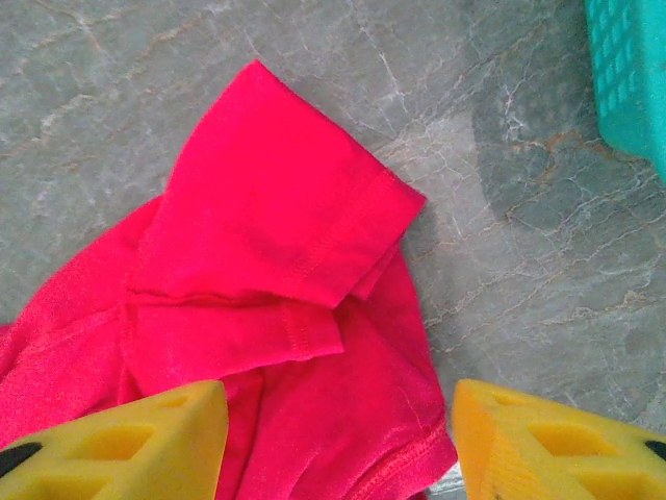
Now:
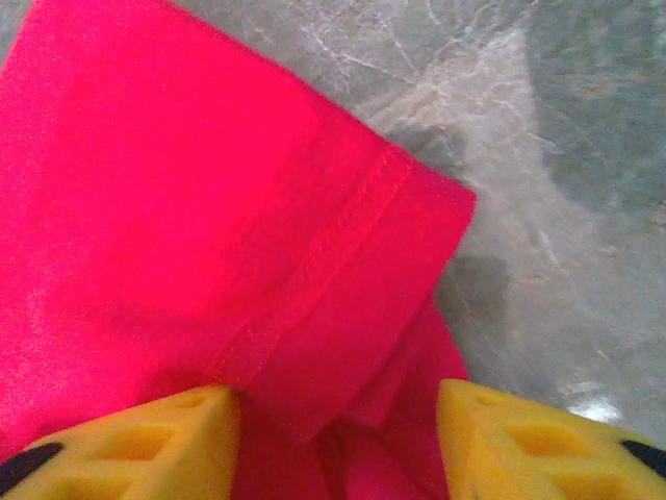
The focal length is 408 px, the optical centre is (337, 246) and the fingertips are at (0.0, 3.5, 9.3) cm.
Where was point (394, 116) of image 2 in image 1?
[383, 154]
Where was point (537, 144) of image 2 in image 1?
[452, 173]
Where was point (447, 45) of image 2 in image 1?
[411, 122]
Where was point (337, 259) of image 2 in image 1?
[347, 227]
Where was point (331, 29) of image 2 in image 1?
[354, 109]
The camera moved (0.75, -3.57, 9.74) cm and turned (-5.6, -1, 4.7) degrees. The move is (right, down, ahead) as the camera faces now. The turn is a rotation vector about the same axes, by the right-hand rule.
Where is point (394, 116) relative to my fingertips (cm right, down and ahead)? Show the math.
Match in image 1: (383, 154)
Lens distortion: small
With the camera's turn undone = (383, 154) rotated by (5.6, 1, -4.7) degrees = (382, 107)
Shift in x = 382 − 394 = -12 px
Pixels from centre = 382 − 337 = 45 px
Depth = (focal length × move right − pixels from centre × move ahead) ÷ shift = (408 × 0.75 − 45 × 9.74) ÷ (-12) = (306 − 438.3) ÷ (-12) = -132.3 ÷ (-12) = 11.0 cm
Right of the camera = (x − centre x) × depth ÷ focal length = (394 − 337) × 11.0 ÷ 408 = 1.5 cm
Down from the camera = (y − centre y) × depth ÷ focal length = (116 − 246) × 11.0 ÷ 408 = -3.5 cm
Offset = (right, down, depth) − fingertips = (1.5, -3.5, 11.0) − (0.0, 3.5, 9.3) = (1.5, -7.0, 1.7) cm
Is that point where the fingertips would close? no
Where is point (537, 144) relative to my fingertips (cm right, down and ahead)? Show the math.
Match in image 1: (452, 173)
Lens distortion: small
With the camera's turn undone = (452, 173) rotated by (5.6, 1, -4.7) degrees = (454, 121)
Shift in x = 454 − 537 = -83 px
Pixels from centre = 454 − 337 = 117 px
Depth = (focal length × move right − pixels from centre × move ahead) ÷ shift = (408 × 0.75 − 117 × 9.74) ÷ (-83) = (306 − 1139.58) ÷ (-83) = -833.58 ÷ (-83) = 10.0 cm
Right of the camera = (x − centre x) × depth ÷ focal length = (537 − 337) × 10.0 ÷ 408 = 4.9 cm
Down from the camera = (y − centre y) × depth ÷ focal length = (144 − 246) × 10.0 ÷ 408 = -2.5 cm
Offset = (right, down, depth) − fingertips = (4.9, -2.5, 10.0) − (0.0, 3.5, 9.3) = (4.9, -6.0, 0.7) cm
Is that point where the fingertips would close? no
